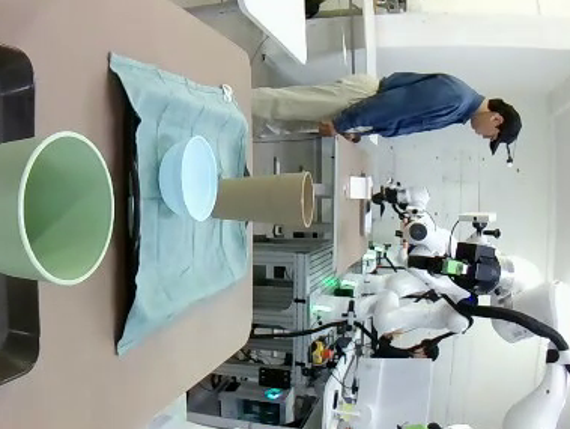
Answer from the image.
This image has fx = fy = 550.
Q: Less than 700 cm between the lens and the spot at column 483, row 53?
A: Yes.
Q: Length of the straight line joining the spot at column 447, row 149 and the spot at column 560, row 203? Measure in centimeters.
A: 137.3 cm.
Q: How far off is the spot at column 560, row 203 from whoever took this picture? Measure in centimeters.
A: 531.9 cm.
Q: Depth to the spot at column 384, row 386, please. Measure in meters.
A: 2.814 m.
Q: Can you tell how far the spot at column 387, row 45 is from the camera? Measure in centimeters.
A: 526.7 cm.
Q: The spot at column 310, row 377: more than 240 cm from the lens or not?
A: Yes.
